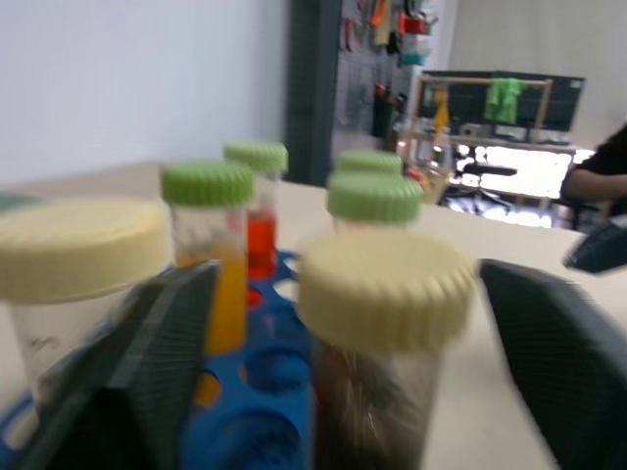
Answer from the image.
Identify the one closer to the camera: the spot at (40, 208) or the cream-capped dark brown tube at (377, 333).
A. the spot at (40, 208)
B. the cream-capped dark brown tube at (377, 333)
B

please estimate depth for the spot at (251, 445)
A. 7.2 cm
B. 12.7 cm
B

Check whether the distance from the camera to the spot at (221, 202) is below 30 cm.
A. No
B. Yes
B

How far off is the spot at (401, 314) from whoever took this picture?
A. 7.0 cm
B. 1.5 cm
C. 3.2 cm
A

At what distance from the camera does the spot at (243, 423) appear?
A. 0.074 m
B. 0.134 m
B

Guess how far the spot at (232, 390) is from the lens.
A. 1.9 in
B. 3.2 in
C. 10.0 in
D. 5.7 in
D

